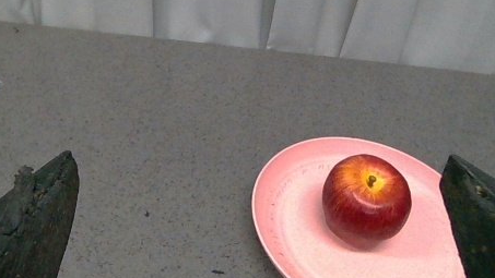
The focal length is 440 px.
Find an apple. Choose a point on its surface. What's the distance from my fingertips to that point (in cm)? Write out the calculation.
Where the fingertips would meet: at (260, 167), depth ~ 10.2 cm
Apple: at (365, 190), depth ~ 39.1 cm
Forward = object depth - fingertip depth = 39.1 - 10.2 = 28.9 cm
Right of the fingertips ~ 12.4 cm
Down from the fingertips ~ 7.3 cm
Straight-line distance = sqrt(forward**2 + right**2 + down**2) = sqrt(28.9**2 + 12.4**2 + 7.3**2) = 32.3 cm
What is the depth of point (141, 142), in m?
0.540
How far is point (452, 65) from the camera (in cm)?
73.9
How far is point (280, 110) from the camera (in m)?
0.612
